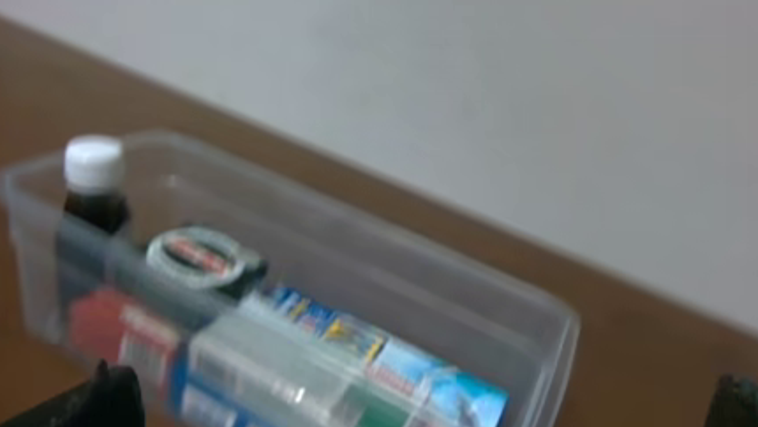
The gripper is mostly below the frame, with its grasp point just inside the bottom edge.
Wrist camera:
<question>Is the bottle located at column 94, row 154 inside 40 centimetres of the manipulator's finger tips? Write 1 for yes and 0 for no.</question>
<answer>1</answer>
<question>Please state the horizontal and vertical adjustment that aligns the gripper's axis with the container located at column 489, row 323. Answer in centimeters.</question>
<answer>right 3.9 centimetres, then down 13.8 centimetres</answer>
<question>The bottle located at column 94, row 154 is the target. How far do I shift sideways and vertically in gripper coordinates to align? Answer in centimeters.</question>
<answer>left 18.7 centimetres, then down 3.4 centimetres</answer>
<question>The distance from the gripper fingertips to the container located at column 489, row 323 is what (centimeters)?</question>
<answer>26.0 centimetres</answer>
